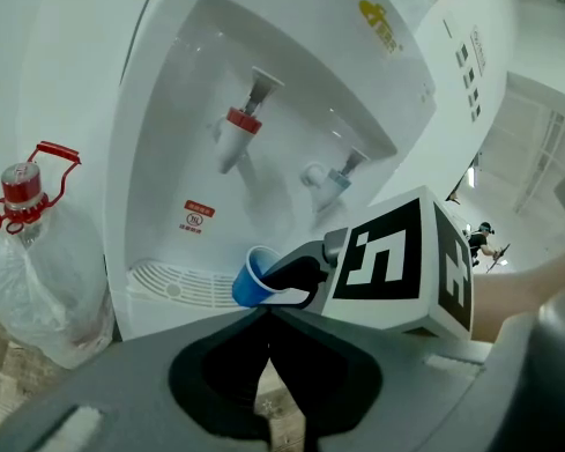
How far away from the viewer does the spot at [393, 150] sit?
187 mm

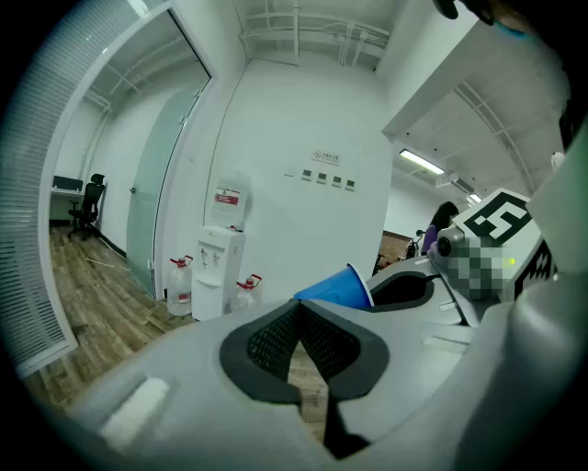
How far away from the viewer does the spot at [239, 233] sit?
1062 mm

